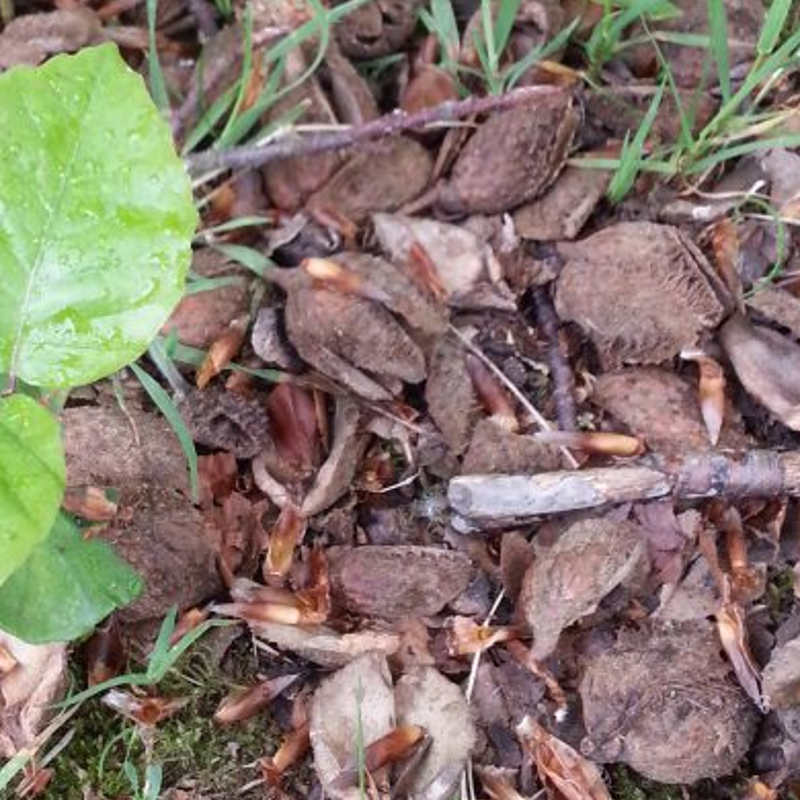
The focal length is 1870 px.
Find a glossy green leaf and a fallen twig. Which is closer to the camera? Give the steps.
Glossy green leaf: pixel (48, 220), depth: about 20.0 cm
Fallen twig: pixel (353, 134), depth: about 25.2 cm
Compare the depths: 20.0 < 25.2
Closer to the camera: glossy green leaf
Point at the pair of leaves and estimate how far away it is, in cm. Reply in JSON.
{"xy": [13, 304], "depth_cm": 20.1}
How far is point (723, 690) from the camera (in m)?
0.223
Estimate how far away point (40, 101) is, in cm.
19.8
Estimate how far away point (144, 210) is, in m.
0.198
